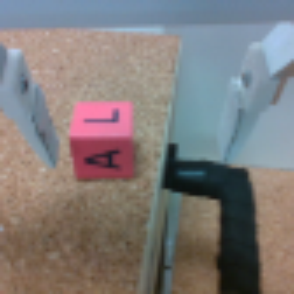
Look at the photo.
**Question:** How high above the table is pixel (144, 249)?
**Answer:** ~0.0cm

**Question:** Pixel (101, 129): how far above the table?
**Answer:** ~3.8cm

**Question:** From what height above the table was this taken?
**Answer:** ~17.6cm

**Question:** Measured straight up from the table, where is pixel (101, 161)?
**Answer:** ~1.9cm

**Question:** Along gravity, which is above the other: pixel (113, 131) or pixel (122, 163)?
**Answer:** pixel (113, 131)

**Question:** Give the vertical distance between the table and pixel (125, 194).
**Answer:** ~0.0cm

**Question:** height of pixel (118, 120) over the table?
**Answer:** ~3.8cm

